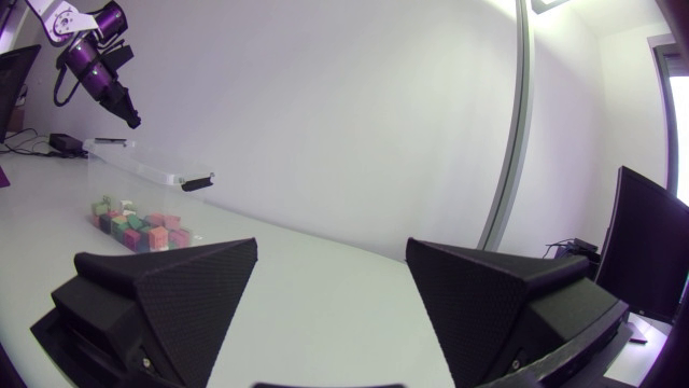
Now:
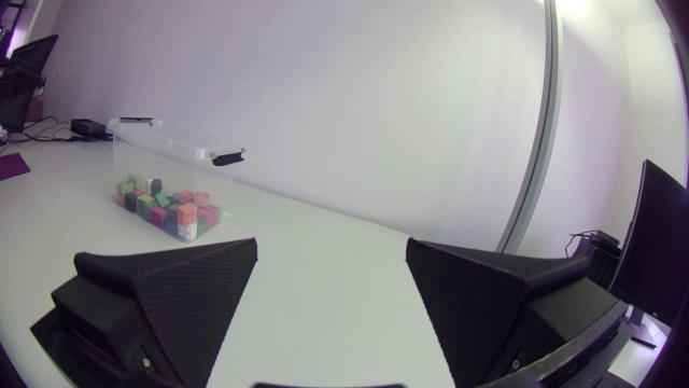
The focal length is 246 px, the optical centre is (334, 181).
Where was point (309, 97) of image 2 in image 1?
[279, 119]
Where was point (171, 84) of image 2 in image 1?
[146, 104]
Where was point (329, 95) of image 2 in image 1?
[299, 117]
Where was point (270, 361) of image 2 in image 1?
[242, 381]
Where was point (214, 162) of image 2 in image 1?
[183, 187]
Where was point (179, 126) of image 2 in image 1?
[151, 148]
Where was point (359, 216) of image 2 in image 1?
[330, 236]
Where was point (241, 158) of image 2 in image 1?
[210, 183]
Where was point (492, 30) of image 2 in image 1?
[462, 48]
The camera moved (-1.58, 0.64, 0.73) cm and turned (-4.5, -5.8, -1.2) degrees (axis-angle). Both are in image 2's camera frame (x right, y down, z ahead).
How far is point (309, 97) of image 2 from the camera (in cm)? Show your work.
Same point in image 1: (279, 119)
Lens distortion: small
With the camera's turn undone = (279, 119) rotated by (4.5, 5.8, 1.2) degrees = (305, 98)
Shift in x = 305 - 309 = -4 px, too small to triangulate
Depth ≈ 75.5 cm
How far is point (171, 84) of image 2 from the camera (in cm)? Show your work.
Same point in image 1: (146, 104)
Lens distortion: too large to triangulate
Depth ≈ 75.3 cm
